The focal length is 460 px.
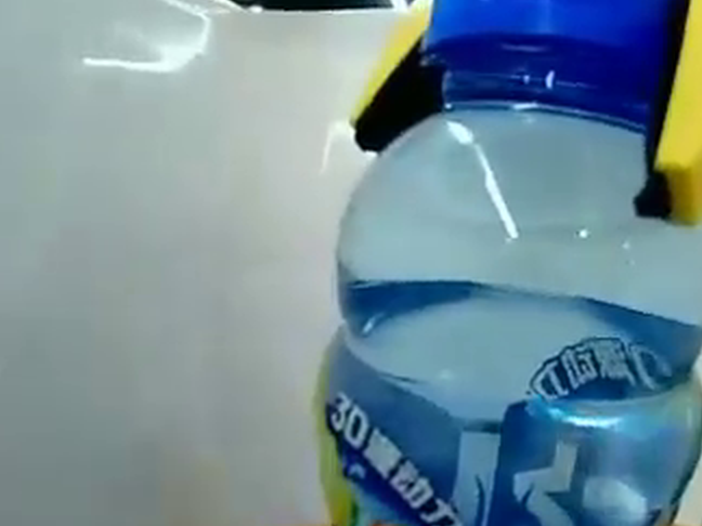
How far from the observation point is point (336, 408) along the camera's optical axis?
0.065m

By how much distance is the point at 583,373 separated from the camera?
4.9cm

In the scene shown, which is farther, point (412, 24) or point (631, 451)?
point (412, 24)

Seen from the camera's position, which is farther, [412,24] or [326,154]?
[326,154]

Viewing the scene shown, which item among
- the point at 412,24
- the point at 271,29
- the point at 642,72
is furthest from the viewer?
the point at 271,29

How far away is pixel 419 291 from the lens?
0.058 m

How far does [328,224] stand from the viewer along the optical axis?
0.435 ft

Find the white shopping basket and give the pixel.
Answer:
(40,332)

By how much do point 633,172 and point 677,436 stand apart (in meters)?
0.039

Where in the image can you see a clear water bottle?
[516,438]

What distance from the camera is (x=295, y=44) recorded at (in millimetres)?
127

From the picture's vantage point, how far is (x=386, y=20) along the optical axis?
0.128 metres

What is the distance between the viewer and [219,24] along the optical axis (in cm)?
12.2

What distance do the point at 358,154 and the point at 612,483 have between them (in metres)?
0.107

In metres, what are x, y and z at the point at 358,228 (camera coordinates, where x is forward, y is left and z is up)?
(0.066, -0.001, 0.005)

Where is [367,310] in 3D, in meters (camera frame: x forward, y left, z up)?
(0.063, -0.002, -0.006)

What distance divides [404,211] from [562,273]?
23 mm

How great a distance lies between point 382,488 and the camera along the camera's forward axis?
2.32 inches

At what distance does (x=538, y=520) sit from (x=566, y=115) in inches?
2.14
